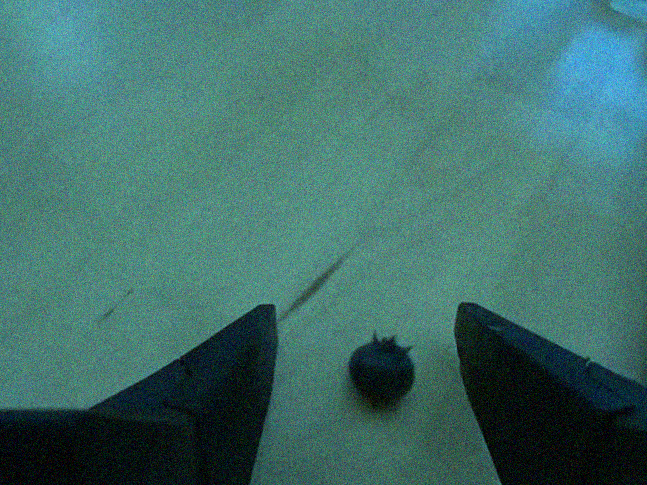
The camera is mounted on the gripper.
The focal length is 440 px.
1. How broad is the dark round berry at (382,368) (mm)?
About 18 mm.
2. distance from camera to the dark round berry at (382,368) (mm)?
About 115 mm.
